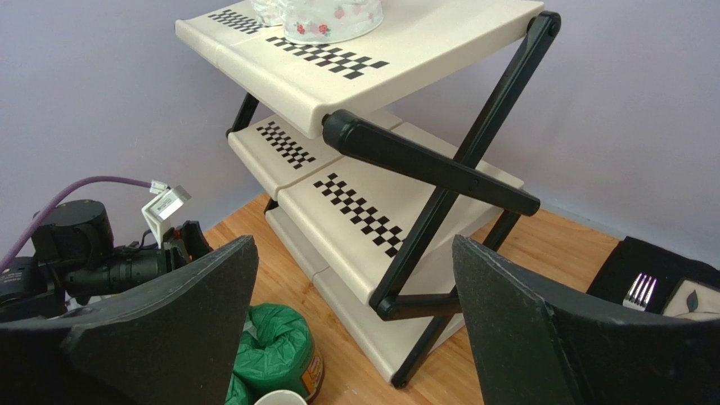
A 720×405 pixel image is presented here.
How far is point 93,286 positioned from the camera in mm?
421

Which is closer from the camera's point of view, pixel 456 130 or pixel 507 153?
pixel 507 153

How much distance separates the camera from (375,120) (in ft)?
2.06

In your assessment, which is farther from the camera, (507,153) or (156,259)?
(507,153)

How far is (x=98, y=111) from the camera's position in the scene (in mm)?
672

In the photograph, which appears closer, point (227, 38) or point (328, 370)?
point (227, 38)

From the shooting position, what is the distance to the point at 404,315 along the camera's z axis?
1.240 ft

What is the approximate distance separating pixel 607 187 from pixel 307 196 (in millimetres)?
520

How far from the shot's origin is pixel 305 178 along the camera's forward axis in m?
0.54

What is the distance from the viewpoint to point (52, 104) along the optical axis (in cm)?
62.6

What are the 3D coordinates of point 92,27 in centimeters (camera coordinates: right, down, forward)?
(-45.6, -30.1, 62.2)

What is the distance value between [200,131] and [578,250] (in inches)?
31.02

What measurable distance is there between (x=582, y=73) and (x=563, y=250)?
294mm

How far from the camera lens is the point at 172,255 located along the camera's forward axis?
1.372 feet

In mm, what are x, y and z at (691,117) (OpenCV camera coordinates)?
(458, -114, 489)

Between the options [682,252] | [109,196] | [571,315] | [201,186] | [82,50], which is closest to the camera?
[571,315]

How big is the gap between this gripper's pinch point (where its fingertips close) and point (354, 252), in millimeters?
267

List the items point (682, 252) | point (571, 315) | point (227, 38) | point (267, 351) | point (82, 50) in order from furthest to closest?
1. point (82, 50)
2. point (682, 252)
3. point (267, 351)
4. point (227, 38)
5. point (571, 315)

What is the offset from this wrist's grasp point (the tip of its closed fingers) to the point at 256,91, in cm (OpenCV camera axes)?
(-8.5, -11.3, 16.6)

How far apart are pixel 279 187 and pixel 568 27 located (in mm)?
492

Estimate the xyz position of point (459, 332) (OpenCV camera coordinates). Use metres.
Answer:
(0.160, 0.202, 0.556)

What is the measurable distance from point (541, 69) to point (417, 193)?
33.5cm

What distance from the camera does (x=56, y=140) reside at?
648mm

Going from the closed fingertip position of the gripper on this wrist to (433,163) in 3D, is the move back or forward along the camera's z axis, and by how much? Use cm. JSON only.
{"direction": "forward", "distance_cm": 13.1}

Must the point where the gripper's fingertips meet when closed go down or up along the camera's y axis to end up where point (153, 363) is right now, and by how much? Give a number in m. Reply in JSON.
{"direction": "down", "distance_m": 0.017}

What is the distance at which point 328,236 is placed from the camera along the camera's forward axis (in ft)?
1.45

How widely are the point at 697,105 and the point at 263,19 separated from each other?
22.74 inches
